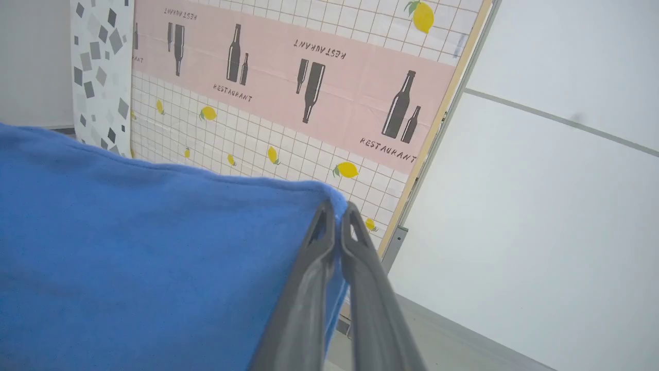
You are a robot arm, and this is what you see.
Q: Answer this for the image: pixel (405, 280) closer to the camera than pixel (275, 52)? True or false?
A: False
Q: Which is nearer to us in this shot, pixel (386, 211) or pixel (196, 79)?
A: pixel (386, 211)
Q: Is pixel (422, 333) more than 200 cm from where the picture was taken? True or false?
A: False
Q: Say the depth of pixel (585, 248). I need it in cm.
A: 78.5
Q: What's the distance to pixel (583, 321) from the camera position (cm)?
A: 83.3
Q: what's the real distance pixel (585, 248) to pixel (583, 321)
I need it in cm.
A: 27.7
